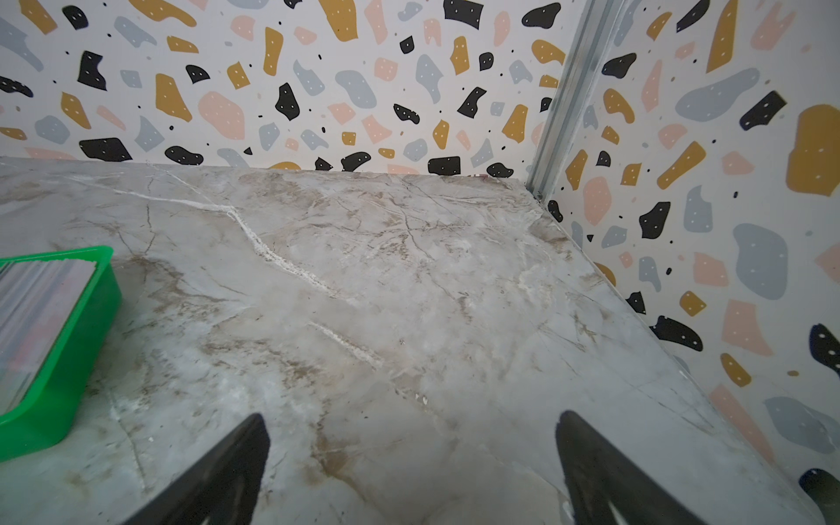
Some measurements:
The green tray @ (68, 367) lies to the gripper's left.
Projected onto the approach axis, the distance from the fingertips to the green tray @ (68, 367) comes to 0.061m.
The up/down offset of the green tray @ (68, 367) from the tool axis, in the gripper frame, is 0.036m down.
